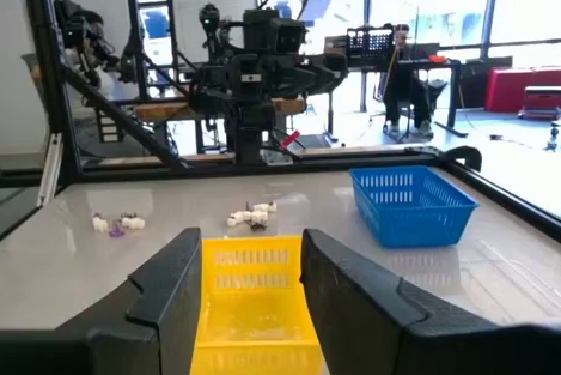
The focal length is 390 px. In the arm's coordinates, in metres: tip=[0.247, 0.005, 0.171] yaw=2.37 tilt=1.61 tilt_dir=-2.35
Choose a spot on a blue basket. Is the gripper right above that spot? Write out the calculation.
Blue basket: pixel (415, 210)
Going straight down, the gripper lands: below the image
Gap right in the image ≈ 0.198 m
Gap up in the image ≈ 0.308 m
Image right, in the arm's axes = (cos(yaw), sin(yaw)) = (cos(2.37), sin(2.37)) = (-0.717, 0.697)
Image up, in the arm's axes = (-sin(yaw), cos(yaw)) = (-0.697, -0.717)
Move = gap right * image right + gap up * image up = 0.198 * (-0.717, 0.697) + 0.308 * (-0.697, -0.717) = (-0.357, -0.083) m
Target = tip + move = (0.247, 0.005) + (-0.357, -0.083) = (-0.110, -0.078) m
Length of the move = sqrt((-0.357)^2 + (-0.083)^2) = 0.367 m
Lined up (within 0.02 m)? 0.367 >= 0.02, so no
